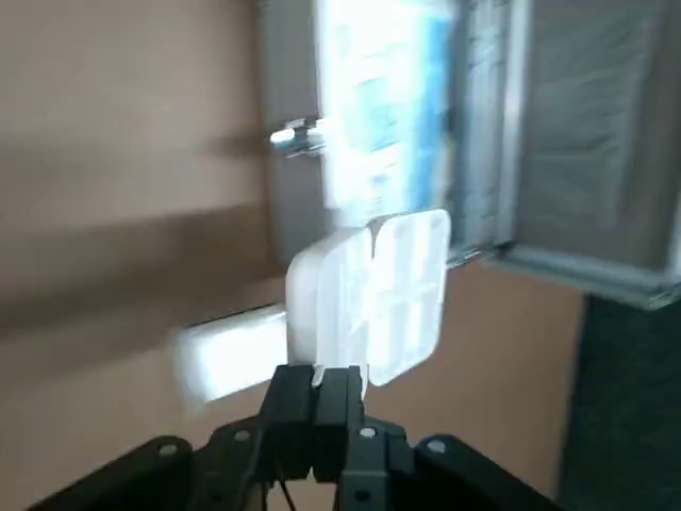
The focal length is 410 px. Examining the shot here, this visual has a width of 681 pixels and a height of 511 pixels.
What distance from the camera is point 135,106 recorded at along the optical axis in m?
0.322

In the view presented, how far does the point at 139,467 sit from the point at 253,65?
350 millimetres

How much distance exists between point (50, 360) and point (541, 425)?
812 millimetres

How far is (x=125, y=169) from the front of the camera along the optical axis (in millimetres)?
328

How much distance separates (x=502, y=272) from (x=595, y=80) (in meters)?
0.338

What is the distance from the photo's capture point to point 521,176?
398 mm

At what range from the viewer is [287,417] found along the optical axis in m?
0.111

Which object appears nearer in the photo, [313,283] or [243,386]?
[313,283]

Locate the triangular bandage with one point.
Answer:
(372, 293)

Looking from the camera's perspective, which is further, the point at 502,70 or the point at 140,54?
the point at 502,70

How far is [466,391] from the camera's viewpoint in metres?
0.639

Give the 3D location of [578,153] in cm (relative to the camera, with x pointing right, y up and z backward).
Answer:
(20.0, 9.0, -34.8)

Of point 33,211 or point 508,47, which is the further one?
point 508,47

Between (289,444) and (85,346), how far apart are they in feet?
1.006

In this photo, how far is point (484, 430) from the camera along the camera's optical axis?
0.692 meters

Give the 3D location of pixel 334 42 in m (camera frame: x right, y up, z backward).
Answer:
(-0.007, 0.159, -0.299)

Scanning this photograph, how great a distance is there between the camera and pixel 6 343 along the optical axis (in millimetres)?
313

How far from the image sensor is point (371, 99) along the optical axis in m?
0.329
